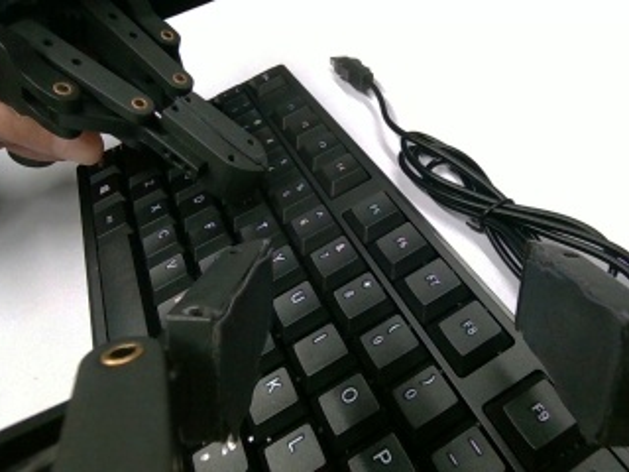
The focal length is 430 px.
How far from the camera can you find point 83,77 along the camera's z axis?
0.517 feet

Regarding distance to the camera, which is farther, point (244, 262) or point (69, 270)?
point (69, 270)

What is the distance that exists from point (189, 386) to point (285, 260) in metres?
0.089

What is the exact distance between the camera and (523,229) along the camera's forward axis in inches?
6.01

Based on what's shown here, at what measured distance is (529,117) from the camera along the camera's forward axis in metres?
0.199

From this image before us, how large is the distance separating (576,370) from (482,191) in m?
0.109

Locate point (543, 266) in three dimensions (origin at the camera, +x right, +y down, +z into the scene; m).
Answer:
(0.046, 0.006, 0.082)

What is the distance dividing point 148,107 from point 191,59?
7.03 inches

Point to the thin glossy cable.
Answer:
[486, 211]

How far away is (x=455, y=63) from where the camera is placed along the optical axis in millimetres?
241

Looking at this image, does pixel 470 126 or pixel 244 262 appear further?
pixel 470 126

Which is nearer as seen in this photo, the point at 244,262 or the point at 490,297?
the point at 244,262

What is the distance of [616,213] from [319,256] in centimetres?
11.6

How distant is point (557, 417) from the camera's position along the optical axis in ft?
0.329

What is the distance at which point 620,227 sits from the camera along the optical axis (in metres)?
0.151

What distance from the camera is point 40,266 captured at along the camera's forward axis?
0.220m

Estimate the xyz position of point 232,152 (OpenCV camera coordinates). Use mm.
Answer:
(-31, -33, 171)

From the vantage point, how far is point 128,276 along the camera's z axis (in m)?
0.177
